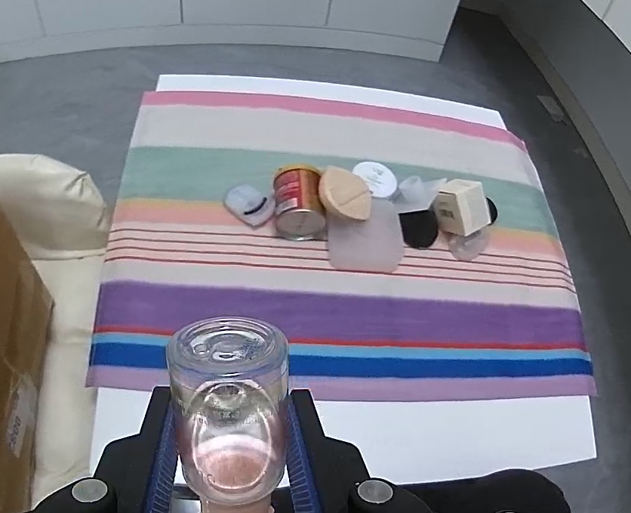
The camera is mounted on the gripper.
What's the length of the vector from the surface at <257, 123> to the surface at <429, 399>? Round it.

0.41 m

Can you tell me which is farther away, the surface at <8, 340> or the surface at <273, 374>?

the surface at <8, 340>

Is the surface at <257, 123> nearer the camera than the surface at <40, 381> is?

no

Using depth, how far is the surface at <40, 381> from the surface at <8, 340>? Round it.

0.10 m

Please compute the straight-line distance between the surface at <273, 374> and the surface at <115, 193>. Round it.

1.09 m

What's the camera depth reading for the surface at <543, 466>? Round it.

0.44 m

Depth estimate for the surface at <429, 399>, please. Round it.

0.45 m

